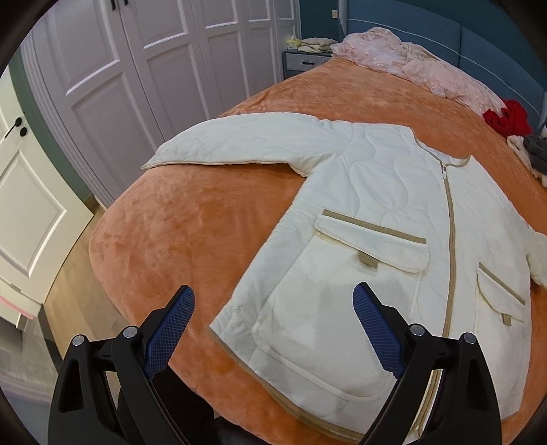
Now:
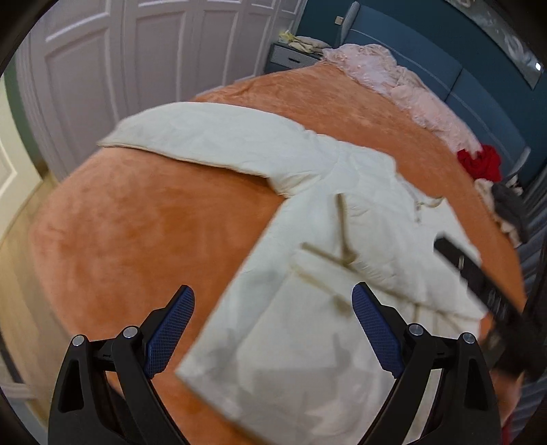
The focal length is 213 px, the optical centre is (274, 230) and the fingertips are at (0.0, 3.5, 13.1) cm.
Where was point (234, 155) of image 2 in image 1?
[255, 151]
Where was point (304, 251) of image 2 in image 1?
[325, 217]
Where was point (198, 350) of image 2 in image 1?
[229, 308]
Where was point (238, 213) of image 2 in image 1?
[266, 197]
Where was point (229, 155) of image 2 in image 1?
[252, 152]
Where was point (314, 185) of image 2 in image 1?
[331, 162]
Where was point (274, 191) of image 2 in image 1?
[298, 174]
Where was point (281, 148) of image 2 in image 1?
[296, 137]
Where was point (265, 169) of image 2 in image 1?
[284, 156]
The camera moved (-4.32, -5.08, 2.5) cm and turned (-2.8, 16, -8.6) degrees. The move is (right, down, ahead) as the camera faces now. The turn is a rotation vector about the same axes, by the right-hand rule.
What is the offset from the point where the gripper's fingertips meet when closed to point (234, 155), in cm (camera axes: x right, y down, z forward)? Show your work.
Same point in image 1: (255, 151)
Lens distortion: too large to triangulate
Depth by eye ≈ 29.2 cm
Right of the camera ≈ -5.9 cm
Down from the camera ≈ -10.9 cm
Offset = (right, down, depth) - fingertips = (-5.9, -10.9, 29.2) - (0.0, 3.5, 13.1) = (-5.9, -14.4, 16.1) cm
Is that point where the fingertips would close? no
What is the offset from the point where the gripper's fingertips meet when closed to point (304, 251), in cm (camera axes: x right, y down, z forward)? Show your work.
Same point in image 1: (325, 217)
Lens distortion: small
Corrected for the turn = (325, 217) rotated by (2.8, -16, 8.6) degrees = (267, 210)
Shift in y = 210 - 251 = -41 px
Pixels from centre = 210 - 230 = -20 px
Depth = (focal length · move down - pixels from centre · move ahead) / shift = (213 · (-5.08) - (-20) · 2.5) / (-41) = (-1082.04 - (-50)) / (-41) = -1032.04 / (-41) = 25.2 cm
Right of the camera = (x - centre x) · depth / focal length = (304 - 274) · 25.2 / 213 = 3.5 cm
Down from the camera = (y - centre y) · depth / focal length = (251 - 230) · 25.2 / 213 = 2.5 cm
Offset = (right, down, depth) - fingertips = (3.5, 2.5, 25.2) - (0.0, 3.5, 13.1) = (3.5, -1.0, 12.1) cm
Is that point where the fingertips would close? no
